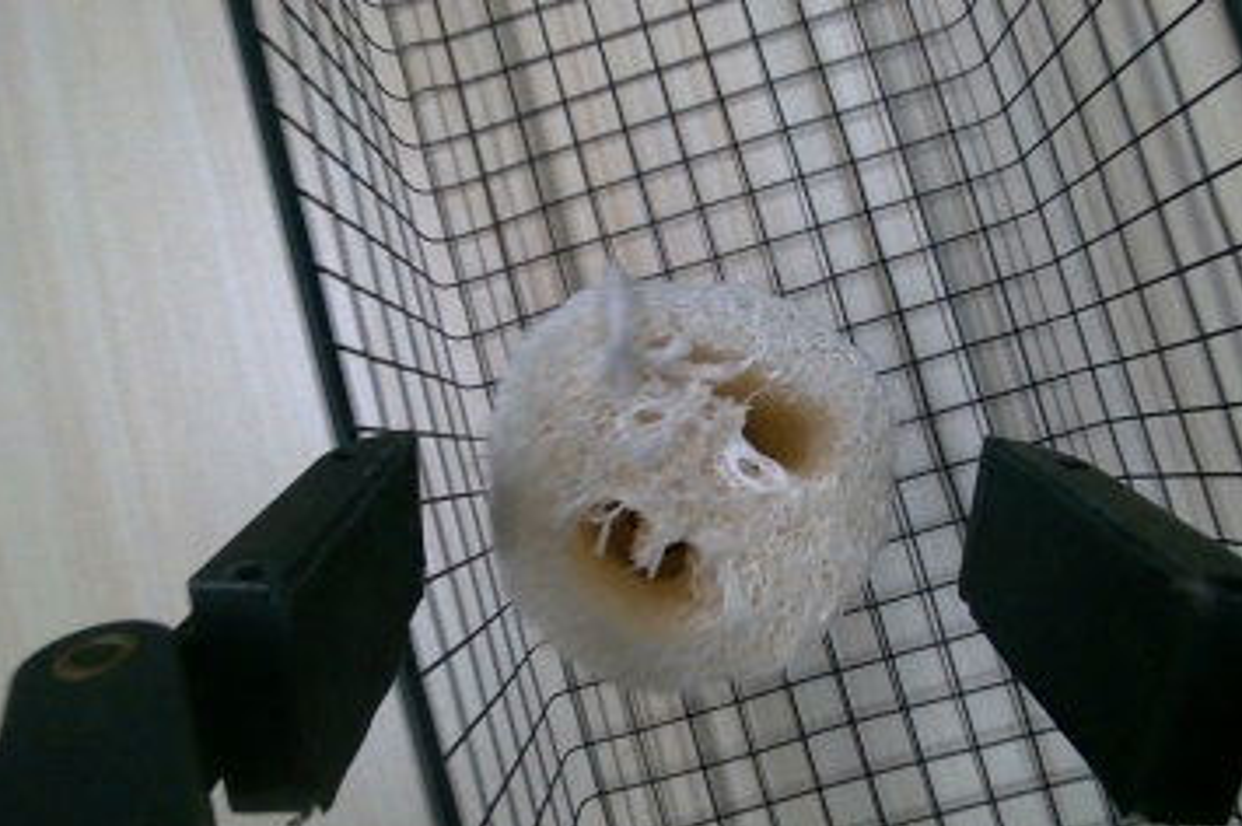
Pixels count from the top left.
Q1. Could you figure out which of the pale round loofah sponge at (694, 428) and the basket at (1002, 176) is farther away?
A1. The basket.

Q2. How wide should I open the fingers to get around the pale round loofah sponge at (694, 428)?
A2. 5.6 cm.

